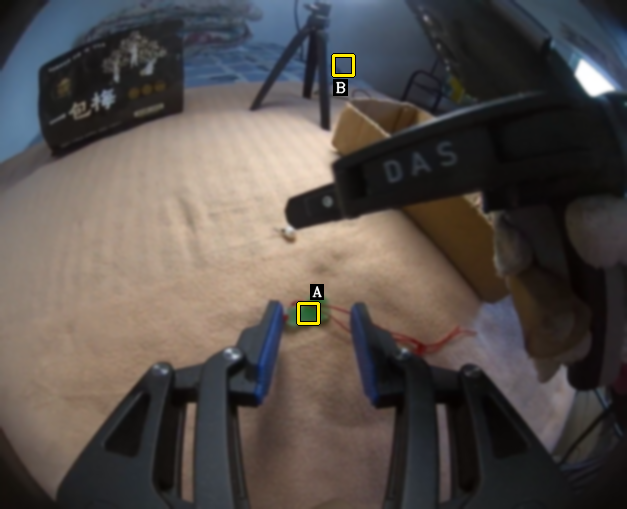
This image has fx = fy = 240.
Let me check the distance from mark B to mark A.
1928 mm
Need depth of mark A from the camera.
145 mm
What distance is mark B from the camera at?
1435 mm
